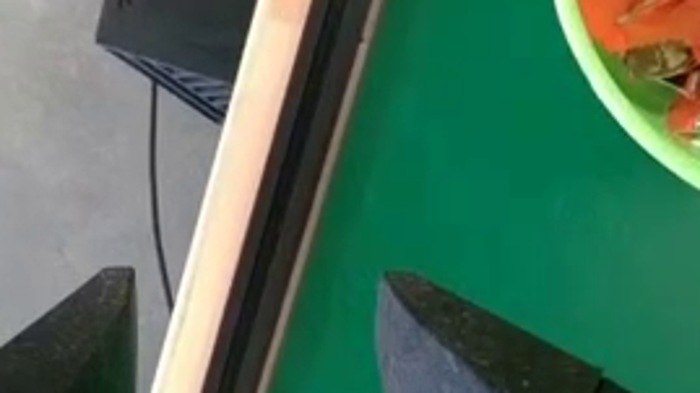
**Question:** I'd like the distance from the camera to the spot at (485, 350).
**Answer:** 8.7 centimetres

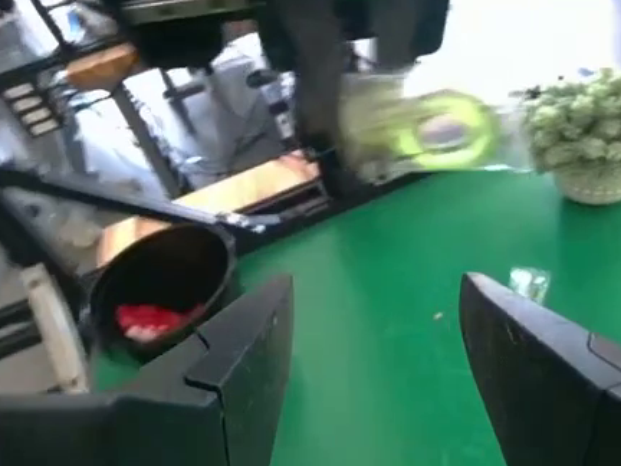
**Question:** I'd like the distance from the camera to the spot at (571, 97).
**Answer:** 45.4 centimetres

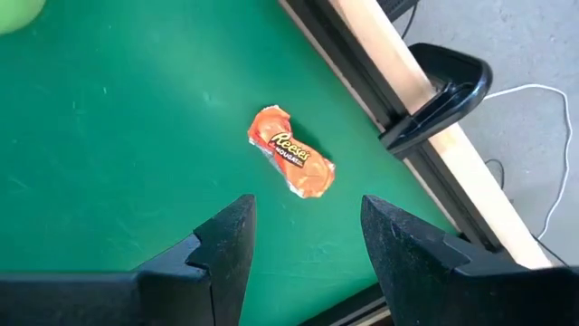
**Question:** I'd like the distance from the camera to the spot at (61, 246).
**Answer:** 28.2 centimetres

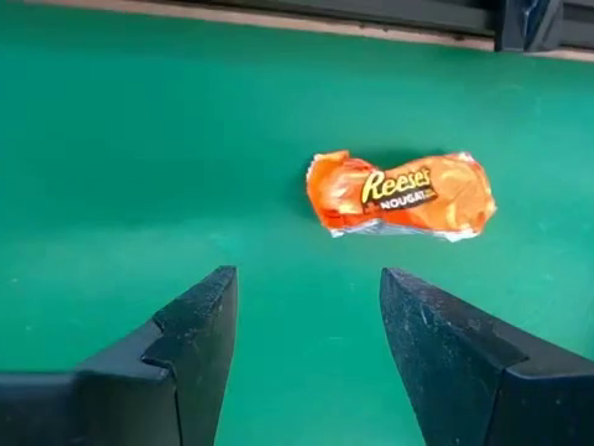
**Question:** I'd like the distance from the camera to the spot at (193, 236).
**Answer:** 15.8 centimetres

